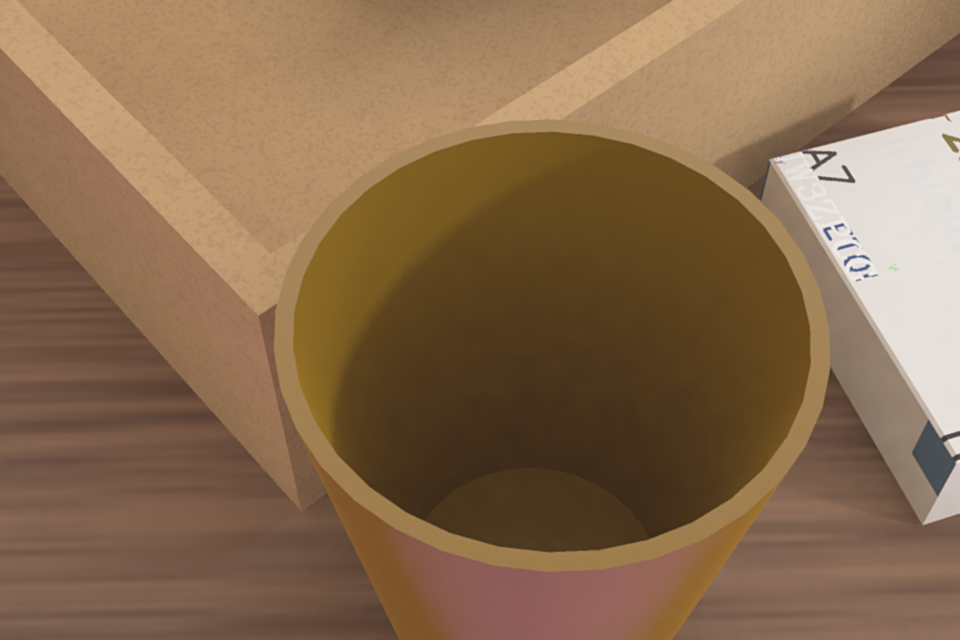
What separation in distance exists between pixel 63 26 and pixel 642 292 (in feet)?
0.727

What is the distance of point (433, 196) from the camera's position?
0.248 m

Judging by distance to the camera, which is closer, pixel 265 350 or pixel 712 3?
pixel 265 350

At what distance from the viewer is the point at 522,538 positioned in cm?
30.3

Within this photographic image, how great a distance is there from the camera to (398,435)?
28.0cm

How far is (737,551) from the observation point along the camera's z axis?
0.306 meters

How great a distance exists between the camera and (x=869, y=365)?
1.028ft

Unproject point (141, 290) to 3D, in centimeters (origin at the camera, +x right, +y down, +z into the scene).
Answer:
(-7.8, -0.7, 31.5)

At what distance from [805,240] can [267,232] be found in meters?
0.136

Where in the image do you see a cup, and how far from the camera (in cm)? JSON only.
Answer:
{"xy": [549, 377], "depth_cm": 29.1}

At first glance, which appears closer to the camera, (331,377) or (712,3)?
(331,377)

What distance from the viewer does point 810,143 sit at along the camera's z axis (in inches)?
14.91

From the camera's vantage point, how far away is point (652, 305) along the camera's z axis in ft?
0.869

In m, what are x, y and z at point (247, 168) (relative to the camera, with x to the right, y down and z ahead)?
(-0.063, -0.041, 0.369)

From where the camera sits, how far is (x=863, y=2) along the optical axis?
0.345 meters

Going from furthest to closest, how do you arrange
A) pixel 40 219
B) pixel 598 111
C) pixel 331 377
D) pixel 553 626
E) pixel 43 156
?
pixel 40 219 > pixel 43 156 > pixel 598 111 > pixel 331 377 > pixel 553 626

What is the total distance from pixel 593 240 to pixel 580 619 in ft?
0.254

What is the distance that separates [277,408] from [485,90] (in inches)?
5.66
